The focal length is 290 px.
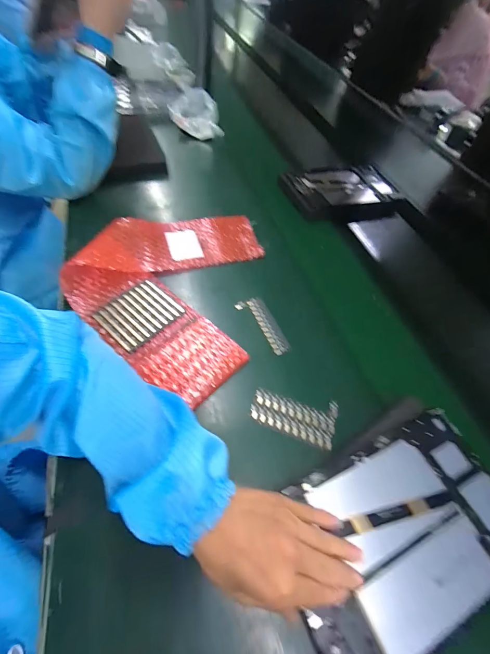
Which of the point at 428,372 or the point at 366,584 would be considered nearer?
the point at 366,584

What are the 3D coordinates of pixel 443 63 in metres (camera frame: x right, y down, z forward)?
(0.881, -1.168, 1.281)

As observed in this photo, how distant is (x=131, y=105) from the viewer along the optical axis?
0.721 metres

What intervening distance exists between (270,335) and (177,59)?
1126 millimetres

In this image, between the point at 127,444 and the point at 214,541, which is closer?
the point at 214,541

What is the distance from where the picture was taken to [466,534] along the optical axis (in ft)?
0.895

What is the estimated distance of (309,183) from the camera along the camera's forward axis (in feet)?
2.068

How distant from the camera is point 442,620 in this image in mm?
237

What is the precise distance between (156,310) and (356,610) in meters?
0.379

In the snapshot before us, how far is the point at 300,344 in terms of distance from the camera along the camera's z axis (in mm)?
631

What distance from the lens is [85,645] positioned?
23.6 cm

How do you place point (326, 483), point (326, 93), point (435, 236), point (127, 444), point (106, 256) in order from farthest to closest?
1. point (326, 93)
2. point (435, 236)
3. point (106, 256)
4. point (326, 483)
5. point (127, 444)

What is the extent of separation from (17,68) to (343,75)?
1469 millimetres

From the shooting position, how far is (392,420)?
33.0 cm

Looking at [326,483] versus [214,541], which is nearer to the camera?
[214,541]

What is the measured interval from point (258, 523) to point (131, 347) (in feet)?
0.834

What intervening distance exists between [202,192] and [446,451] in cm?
84.3

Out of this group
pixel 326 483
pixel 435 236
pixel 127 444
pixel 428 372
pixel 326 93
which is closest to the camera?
pixel 127 444

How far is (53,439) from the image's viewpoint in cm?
27.5

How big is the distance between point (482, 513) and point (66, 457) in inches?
16.33

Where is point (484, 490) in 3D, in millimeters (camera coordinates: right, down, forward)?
(247, 168, 297)

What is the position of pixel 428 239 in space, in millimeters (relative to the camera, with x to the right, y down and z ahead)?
(473, -226, 743)

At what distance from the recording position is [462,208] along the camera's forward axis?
69.1 cm
